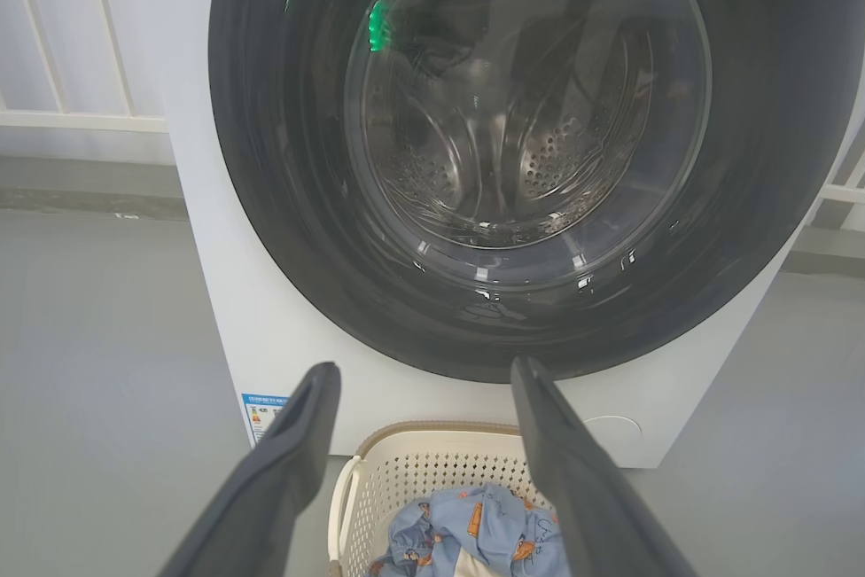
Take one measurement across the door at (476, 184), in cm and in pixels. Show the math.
Real size ≈ 46.5 cm
Edges: (233, 184), (820, 184)
Size in pixels = 820 − 233 = 587 px
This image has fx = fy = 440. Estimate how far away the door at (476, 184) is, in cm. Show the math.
Distance from the camera = focal length × real size / size in pixels = 440 × 46.5 / 587 = 34.9 cm
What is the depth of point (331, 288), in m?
0.410
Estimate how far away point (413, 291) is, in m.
0.423
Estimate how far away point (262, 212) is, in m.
0.366
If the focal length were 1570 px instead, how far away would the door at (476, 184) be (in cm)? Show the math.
Distance from the camera = focal length × real size / size in pixels = 1570 × 46.5 / 587 = 124.4 cm
